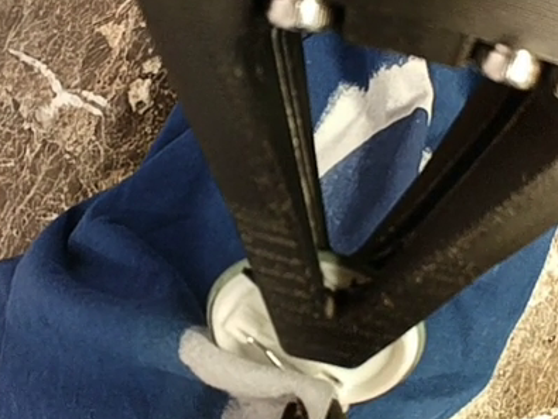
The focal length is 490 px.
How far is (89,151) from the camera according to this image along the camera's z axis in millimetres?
218

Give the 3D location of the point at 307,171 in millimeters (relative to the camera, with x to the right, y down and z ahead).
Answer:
(4, -6, 76)

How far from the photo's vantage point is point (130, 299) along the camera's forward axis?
136 millimetres

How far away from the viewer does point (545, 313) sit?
208 mm

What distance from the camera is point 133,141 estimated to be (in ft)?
0.711

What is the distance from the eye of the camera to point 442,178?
0.074 metres

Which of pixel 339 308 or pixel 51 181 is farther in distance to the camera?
pixel 51 181

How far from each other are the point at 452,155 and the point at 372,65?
4.39 inches

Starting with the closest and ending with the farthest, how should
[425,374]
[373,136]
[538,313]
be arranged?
1. [373,136]
2. [425,374]
3. [538,313]

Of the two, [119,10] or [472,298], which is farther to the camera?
[119,10]

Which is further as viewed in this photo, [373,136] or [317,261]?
[373,136]

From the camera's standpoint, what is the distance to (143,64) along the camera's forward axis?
0.712 feet

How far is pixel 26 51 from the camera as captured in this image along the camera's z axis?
0.721ft

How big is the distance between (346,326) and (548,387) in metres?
0.194

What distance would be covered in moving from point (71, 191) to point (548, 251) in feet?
0.757

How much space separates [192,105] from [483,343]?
0.185m

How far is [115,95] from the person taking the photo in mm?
217

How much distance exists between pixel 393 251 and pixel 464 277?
0.055 feet

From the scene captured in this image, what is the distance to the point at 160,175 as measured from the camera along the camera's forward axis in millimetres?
178

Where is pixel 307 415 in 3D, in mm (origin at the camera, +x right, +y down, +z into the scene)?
(5, 39, 87)

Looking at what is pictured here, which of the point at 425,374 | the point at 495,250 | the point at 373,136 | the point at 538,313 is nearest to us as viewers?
the point at 495,250

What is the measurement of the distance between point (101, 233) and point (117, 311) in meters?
0.041

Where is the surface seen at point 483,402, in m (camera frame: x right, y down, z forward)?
(0.098, 0.096, 0.210)
